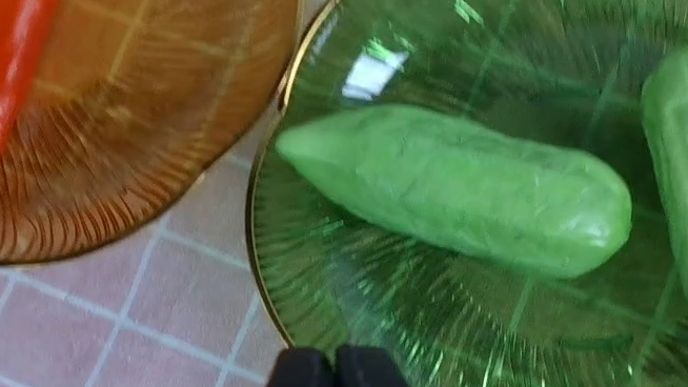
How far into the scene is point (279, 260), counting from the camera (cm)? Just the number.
35.7
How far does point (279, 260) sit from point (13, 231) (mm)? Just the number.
109
